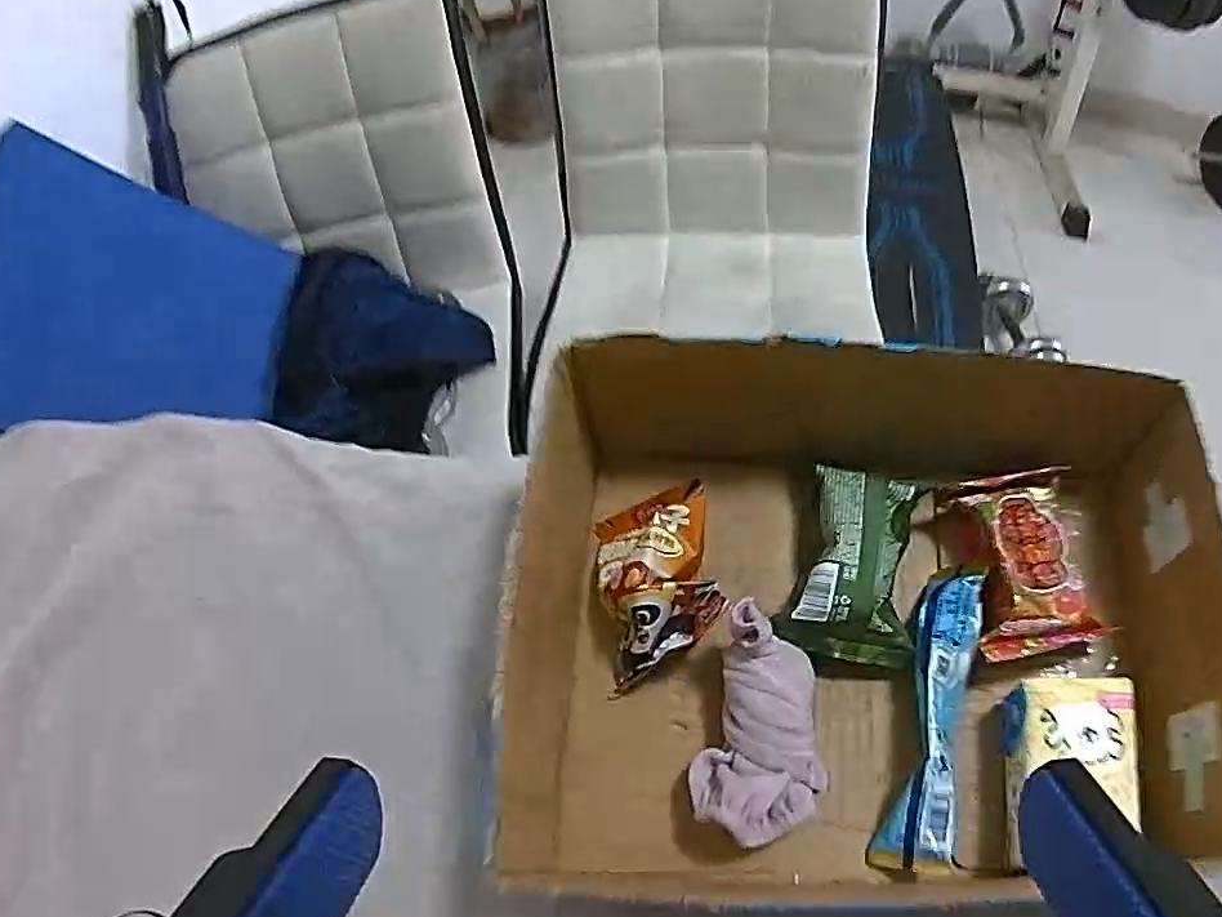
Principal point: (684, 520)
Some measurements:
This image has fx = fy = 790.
Question: Express the location of the yellow tissue pack relative to the camera as a 3D vector in metres, with the axes being x right, y down, z forward.
Answer: (0.184, 0.095, 0.339)

Question: x, y, z in metres of the lilac rolled sock relative to the camera (x right, y down, z forward)?
Answer: (0.031, 0.093, 0.353)

